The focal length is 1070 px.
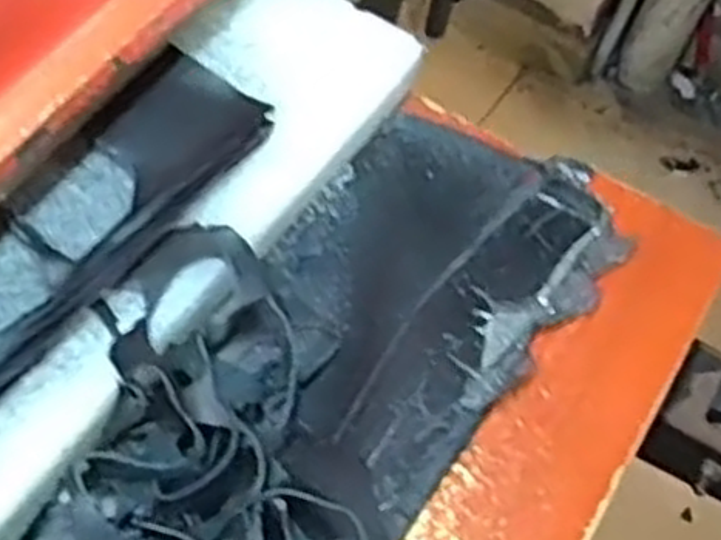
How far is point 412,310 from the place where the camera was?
22.40 inches

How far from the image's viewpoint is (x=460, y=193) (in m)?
0.617

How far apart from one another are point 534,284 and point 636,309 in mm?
55

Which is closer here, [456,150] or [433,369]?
[433,369]

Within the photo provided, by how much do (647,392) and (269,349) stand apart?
194mm

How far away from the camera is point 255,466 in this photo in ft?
1.601

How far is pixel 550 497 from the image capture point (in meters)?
0.514

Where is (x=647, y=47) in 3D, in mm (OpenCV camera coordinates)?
(550, -428, 2078)

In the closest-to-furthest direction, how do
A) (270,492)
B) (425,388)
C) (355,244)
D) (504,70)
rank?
(270,492)
(425,388)
(355,244)
(504,70)

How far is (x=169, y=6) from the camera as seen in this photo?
556mm

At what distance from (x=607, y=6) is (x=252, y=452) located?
1.693 metres

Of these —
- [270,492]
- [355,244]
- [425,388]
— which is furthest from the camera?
[355,244]

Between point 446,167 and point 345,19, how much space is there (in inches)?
4.34

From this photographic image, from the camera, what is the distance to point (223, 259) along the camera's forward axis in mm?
539

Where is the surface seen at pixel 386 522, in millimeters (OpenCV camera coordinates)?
(12, 115, 489)

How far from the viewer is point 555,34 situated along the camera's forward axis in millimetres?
2072

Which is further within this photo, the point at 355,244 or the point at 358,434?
the point at 355,244

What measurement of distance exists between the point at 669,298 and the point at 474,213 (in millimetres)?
115

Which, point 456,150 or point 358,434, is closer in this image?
point 358,434

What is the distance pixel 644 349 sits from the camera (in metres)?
0.560

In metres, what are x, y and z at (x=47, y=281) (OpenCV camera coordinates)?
(-0.151, 0.006, 0.512)

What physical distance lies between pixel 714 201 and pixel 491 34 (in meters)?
0.534

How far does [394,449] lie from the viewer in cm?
51.3
